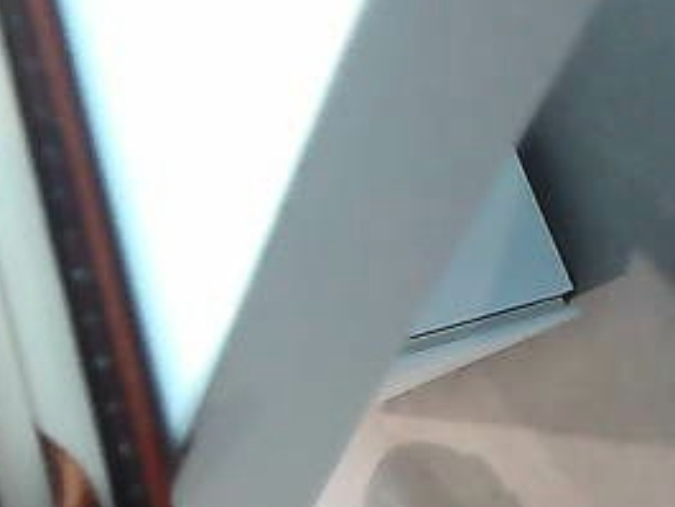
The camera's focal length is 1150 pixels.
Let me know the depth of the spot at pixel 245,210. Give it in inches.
3.6
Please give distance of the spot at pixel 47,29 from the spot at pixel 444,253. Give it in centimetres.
4.3
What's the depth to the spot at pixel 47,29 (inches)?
4.3
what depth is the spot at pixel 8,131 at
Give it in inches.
4.2
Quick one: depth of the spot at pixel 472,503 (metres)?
1.224
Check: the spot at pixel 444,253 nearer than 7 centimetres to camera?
No
